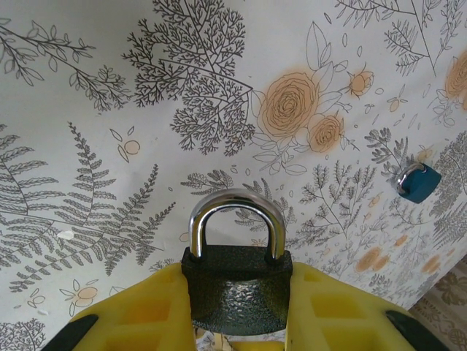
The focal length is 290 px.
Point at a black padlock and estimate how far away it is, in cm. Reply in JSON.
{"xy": [237, 289], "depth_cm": 8.2}
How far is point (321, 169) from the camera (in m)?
0.211
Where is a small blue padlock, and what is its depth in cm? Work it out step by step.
Position in the image: (417, 182)
Opposite edges: (405, 198), (428, 166)
Apparent size = √((428 − 405)² + (198 − 166)²) = 39 px
Physical size ≈ 3.7 cm
Depth = focal length × physical size / apparent size = 290 × 3.7 / 39 = 27.5 cm
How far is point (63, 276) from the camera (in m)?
0.157
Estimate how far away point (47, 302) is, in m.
0.161
